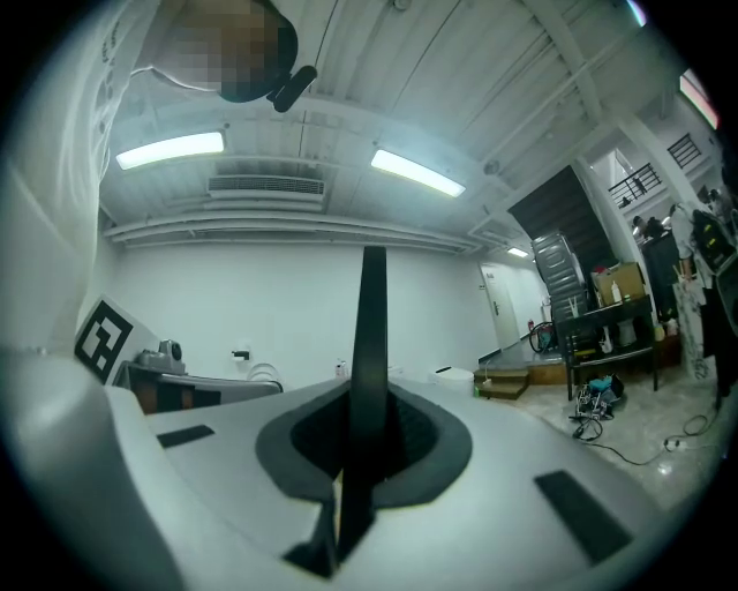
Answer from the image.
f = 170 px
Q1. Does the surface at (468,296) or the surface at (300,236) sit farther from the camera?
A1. In terms of distance to the camera, between the surface at (468,296) and the surface at (300,236) the larger belongs to the surface at (468,296).

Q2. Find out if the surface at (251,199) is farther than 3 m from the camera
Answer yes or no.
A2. no

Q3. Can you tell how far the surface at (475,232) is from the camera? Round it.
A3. Seen from the camera, the surface at (475,232) lies at a depth of 2.7 m.

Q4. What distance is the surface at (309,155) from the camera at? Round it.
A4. The estimated depth of the surface at (309,155) from the camera is 1.4 m.

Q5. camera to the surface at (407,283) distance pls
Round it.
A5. The distance from the camera to the surface at (407,283) comes out to 2.6 m.

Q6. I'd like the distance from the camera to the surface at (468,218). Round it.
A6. From the look of it, the surface at (468,218) is 2.7 m from the camera.

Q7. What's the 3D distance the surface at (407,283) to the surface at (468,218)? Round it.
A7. A string stretched from the surface at (407,283) to the surface at (468,218) would measure 1.7 m.

